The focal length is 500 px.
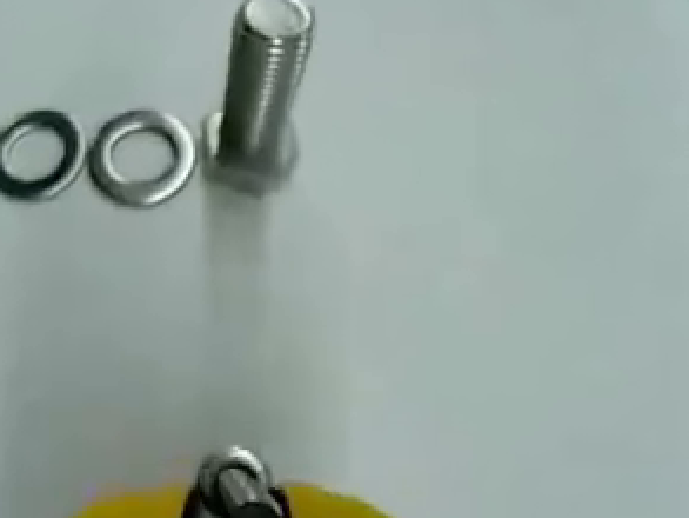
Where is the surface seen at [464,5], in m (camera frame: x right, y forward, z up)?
(0.067, 0.225, 0.125)

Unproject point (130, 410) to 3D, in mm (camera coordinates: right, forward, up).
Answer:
(-58, 126, -43)

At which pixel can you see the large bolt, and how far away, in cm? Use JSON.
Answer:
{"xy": [264, 85], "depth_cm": 11.6}

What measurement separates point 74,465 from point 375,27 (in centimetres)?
20.0

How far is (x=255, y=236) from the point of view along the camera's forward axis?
0.502ft

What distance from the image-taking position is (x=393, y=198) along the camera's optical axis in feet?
0.566

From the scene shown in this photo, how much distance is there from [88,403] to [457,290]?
123 mm

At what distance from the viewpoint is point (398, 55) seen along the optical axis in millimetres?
197

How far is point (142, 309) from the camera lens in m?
0.136

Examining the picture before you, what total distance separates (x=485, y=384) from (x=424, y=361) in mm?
25

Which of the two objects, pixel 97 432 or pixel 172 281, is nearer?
pixel 97 432

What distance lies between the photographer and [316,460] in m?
0.137

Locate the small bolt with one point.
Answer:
[241,497]

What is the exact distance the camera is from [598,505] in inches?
6.38

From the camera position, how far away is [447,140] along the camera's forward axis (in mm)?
189

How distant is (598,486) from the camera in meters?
0.164

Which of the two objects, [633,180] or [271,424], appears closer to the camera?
[271,424]

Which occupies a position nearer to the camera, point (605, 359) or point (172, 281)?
point (172, 281)

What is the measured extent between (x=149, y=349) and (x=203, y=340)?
16 millimetres
